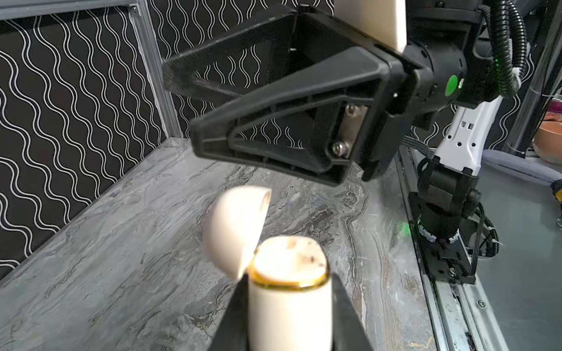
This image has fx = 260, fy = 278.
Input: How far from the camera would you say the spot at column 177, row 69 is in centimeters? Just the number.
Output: 12.6
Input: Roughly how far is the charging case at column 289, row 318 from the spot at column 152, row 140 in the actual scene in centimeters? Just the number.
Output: 90.5
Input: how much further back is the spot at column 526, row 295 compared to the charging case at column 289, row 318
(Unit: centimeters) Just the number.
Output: 34.5
